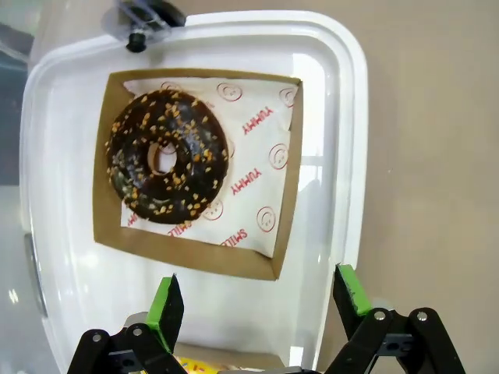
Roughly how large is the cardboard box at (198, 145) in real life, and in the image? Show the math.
True size ≈ 13.5 cm
Edges: (184, 267), (208, 69)
Apparent size = √((208 − 184)² + (267 − 69)²) = 199 px
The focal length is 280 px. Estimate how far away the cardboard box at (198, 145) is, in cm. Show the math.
Depth = focal length × true size ÷ apparent size = 280 × 13.5 ÷ 199 = 19.0 cm
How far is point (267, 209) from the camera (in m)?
0.203
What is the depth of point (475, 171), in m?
0.184
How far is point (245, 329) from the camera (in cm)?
21.6
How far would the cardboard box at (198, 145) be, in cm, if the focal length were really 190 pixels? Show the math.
Depth = focal length × true size ÷ apparent size = 190 × 13.5 ÷ 199 = 12.9 cm
